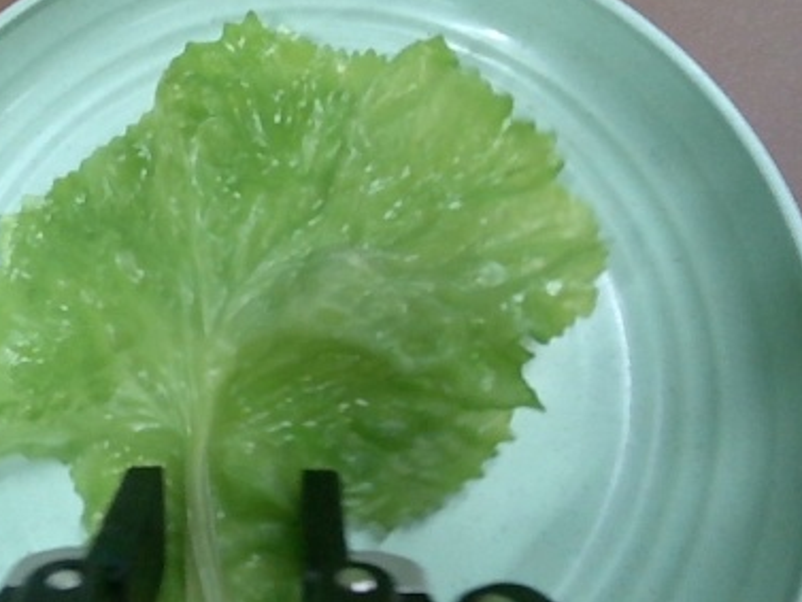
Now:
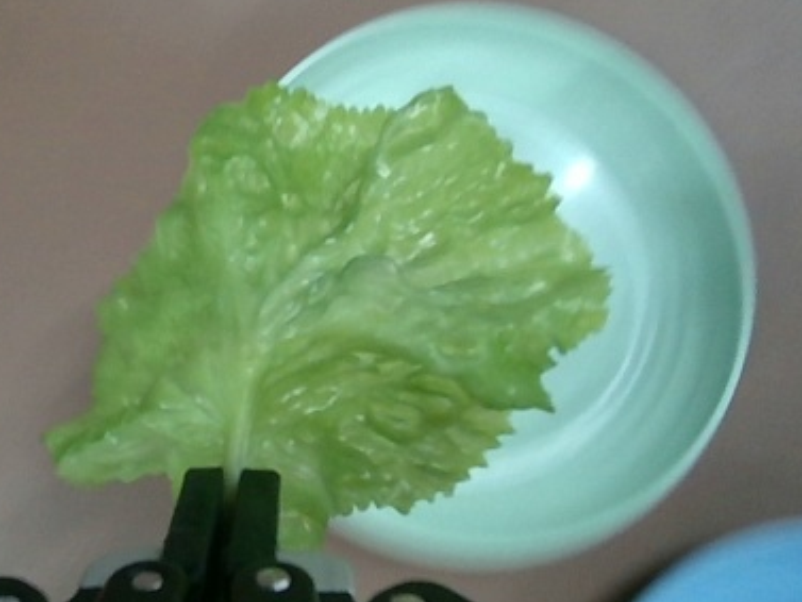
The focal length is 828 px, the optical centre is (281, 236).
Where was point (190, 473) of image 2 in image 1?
on the gripper
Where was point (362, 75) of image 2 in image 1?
[98, 41]
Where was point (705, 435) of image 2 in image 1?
out of view
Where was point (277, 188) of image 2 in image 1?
moved
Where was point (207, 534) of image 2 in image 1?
on the gripper
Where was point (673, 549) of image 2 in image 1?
out of view
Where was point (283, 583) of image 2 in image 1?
on the gripper
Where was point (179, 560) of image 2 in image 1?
on the gripper
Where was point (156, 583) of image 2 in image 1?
on the gripper
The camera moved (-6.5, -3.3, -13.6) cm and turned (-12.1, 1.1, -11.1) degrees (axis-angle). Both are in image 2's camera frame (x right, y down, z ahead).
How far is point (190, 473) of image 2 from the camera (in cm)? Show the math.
Match in image 1: it moves with the camera, so can't triangulate
Depth: about 16.0 cm
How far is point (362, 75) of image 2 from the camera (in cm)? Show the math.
Match in image 1: (98, 41)
Lens distortion: small
Corrected for the turn = (98, 41) rotated by (12.1, -1.1, 11.1) degrees = (128, -194)
Disparity in y = -194 - 75 = -269 px
Pixels from centre = -194 - 236 = -430 px
Depth = (focal length * move down - pixels from centre * move ahead) / disparity = (828 * (-3.3) - (-430) * (-13.6)) / (-269) = (-2732.4 - 5848) / (-269) = -8580.4 / (-269) = 31.9 cm
